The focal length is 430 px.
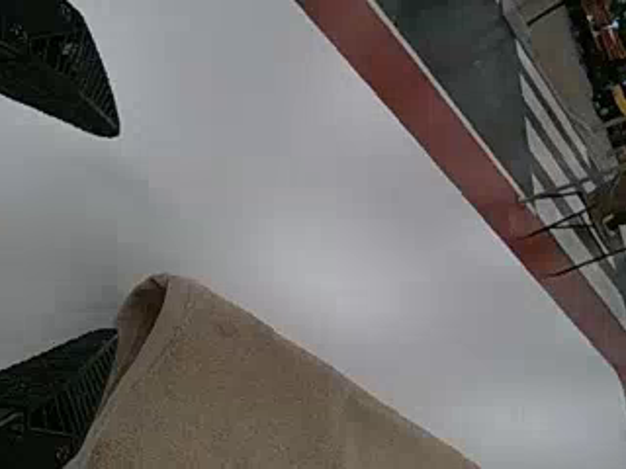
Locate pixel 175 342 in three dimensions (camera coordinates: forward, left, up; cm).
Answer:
(25.1, 8.4, -6.6)

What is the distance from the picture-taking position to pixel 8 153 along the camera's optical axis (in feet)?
0.78

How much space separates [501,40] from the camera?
5.30 metres

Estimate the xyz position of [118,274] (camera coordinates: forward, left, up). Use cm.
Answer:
(26.3, 12.5, -2.6)

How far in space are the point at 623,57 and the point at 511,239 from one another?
7.32 metres

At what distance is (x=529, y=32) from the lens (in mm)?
6382

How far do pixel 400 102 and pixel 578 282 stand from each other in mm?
2733

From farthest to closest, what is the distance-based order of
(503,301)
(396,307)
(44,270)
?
(503,301) > (396,307) > (44,270)

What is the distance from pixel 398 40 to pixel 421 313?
2901 millimetres

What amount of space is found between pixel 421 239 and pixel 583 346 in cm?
56.0

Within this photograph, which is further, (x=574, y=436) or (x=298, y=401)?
(x=574, y=436)

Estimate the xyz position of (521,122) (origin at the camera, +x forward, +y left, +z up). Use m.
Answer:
(4.576, -2.168, 1.178)

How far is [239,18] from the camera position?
0.44 m

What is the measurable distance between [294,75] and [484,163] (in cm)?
318.9

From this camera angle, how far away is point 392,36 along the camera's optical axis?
292.1 cm

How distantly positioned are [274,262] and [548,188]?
4.75 meters

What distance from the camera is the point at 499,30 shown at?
5.45 m

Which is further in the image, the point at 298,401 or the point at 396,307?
the point at 396,307

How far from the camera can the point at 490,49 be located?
15.467ft

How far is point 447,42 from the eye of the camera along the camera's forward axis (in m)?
3.75

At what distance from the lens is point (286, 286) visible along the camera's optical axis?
0.36 metres

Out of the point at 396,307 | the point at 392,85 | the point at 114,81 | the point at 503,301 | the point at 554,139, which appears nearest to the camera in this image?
the point at 114,81

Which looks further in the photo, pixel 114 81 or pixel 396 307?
pixel 396 307
